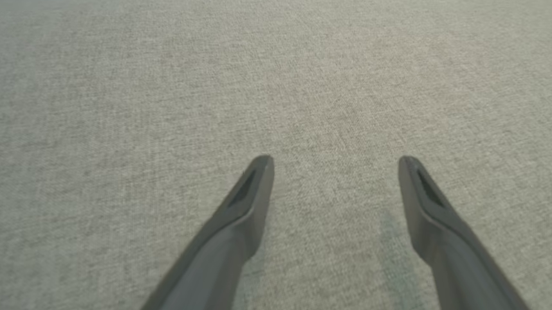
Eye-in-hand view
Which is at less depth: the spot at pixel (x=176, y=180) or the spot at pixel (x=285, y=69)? spot at pixel (x=176, y=180)
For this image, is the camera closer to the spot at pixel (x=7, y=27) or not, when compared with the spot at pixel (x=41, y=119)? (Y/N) N
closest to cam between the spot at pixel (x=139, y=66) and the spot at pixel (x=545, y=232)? spot at pixel (x=545, y=232)
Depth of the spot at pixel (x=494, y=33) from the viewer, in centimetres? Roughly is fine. 20
